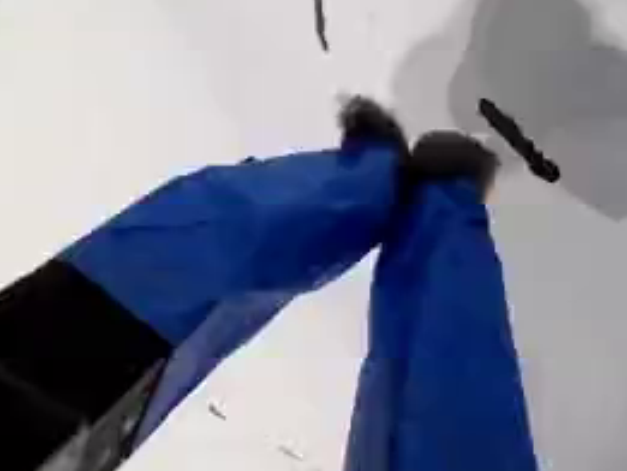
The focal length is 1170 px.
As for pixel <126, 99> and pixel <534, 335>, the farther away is pixel <126, 99>.
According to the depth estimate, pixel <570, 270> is 16.1cm from the camera.
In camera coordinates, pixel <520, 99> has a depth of 15.9cm.
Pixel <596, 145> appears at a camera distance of 15.2cm.
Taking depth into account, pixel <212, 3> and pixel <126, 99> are 3.3cm apart.
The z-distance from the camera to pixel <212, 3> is 20.1cm.
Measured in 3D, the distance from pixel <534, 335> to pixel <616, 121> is 3.5cm.
